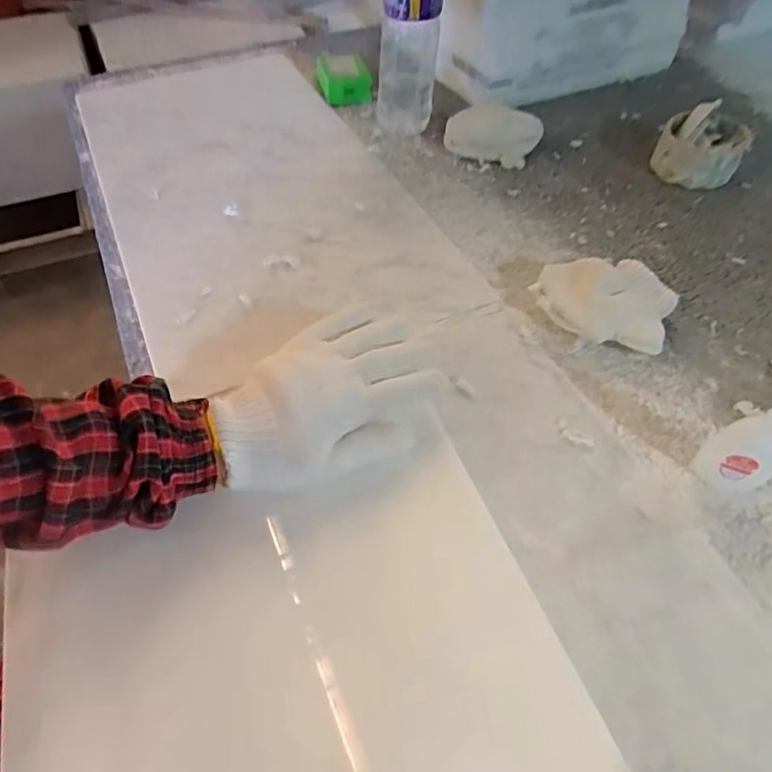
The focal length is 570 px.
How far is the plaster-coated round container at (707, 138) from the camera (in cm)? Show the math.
Opposite edges: (721, 100), (651, 172)
Actual size ≈ 10.5 cm
Size in pixels = √((721 - 651)² + (172 - 100)²) = 100 px
Depth = focal length × actual size / size in pixels = 570 × 10.5 / 100 = 59.9 cm
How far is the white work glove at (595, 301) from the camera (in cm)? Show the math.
Opposite edges: (530, 285), (671, 314)
Actual size ≈ 12.1 cm
Size in pixels = √((671 - 530)² + (314 - 285)²) = 144 px
Depth = focal length × actual size / size in pixels = 570 × 12.1 / 144 = 47.9 cm
